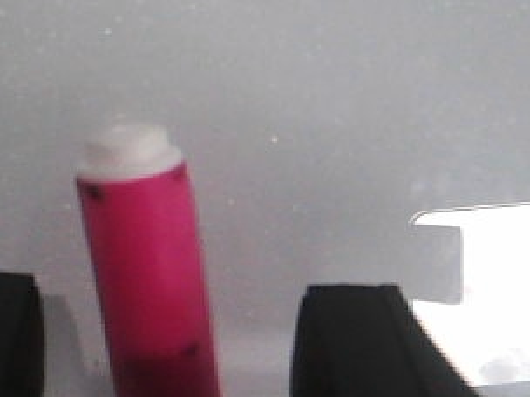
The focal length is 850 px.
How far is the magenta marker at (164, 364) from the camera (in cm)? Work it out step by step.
Real size ≈ 1.4 cm
Endpoints: (113, 374), (213, 356)
Apparent size = √((213 - 113)² + (374 - 356)²) = 102 px
Distance from the camera = focal length × real size / apparent size = 850 × 1.4 / 102 = 11.7 cm
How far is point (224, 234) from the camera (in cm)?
13.0
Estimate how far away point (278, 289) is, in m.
0.132
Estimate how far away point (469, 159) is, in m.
0.130
